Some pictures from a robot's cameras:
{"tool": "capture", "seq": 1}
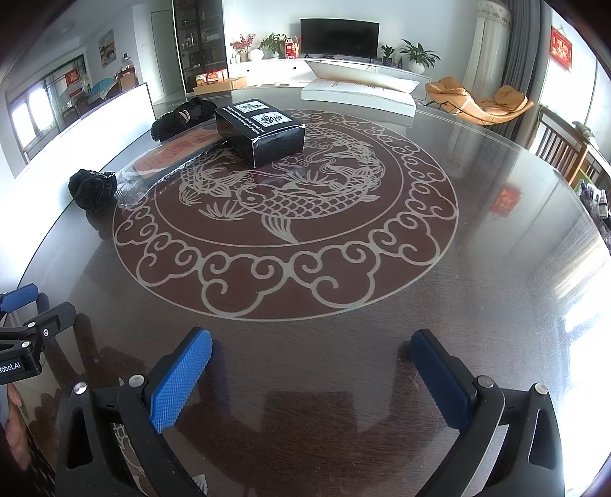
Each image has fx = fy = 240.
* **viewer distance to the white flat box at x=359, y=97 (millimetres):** 325
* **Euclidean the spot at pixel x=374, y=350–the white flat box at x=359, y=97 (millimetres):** 394
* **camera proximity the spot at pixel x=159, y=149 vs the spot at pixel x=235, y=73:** spot at pixel x=159, y=149
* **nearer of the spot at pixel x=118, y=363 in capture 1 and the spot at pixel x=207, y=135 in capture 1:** spot at pixel x=118, y=363 in capture 1
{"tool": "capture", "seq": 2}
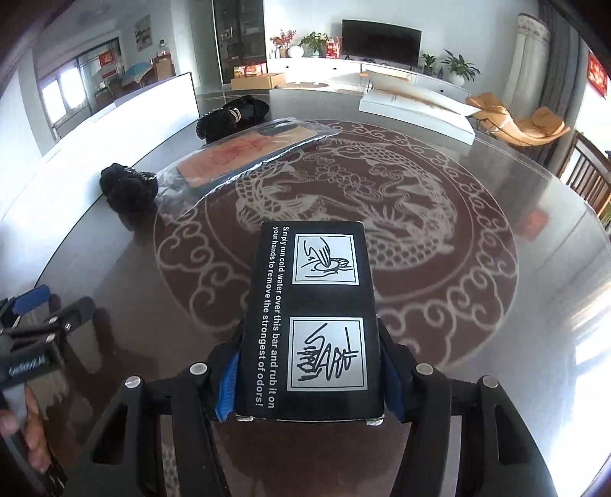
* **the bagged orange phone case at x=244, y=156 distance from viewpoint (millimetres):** 216
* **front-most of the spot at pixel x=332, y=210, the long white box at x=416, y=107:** spot at pixel x=332, y=210
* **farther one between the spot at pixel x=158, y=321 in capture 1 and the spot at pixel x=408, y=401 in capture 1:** spot at pixel x=158, y=321 in capture 1
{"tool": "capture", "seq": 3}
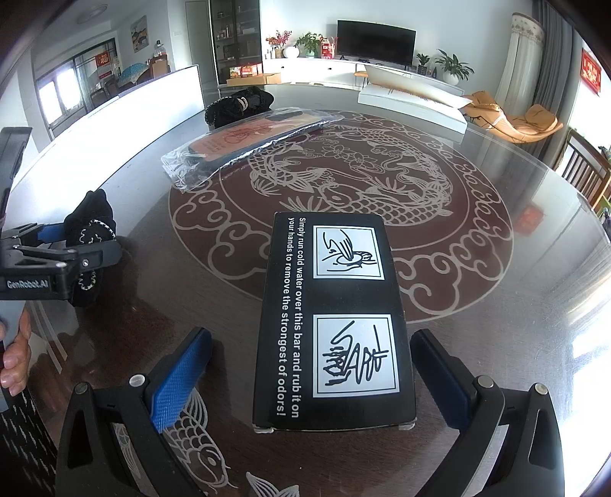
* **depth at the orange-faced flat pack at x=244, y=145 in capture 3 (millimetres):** 214
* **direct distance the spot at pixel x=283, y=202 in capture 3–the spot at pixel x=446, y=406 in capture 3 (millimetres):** 164
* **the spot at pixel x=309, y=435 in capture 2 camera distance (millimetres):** 94
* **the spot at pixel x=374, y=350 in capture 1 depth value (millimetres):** 111
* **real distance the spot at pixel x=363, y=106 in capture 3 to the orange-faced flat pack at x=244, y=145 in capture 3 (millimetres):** 250
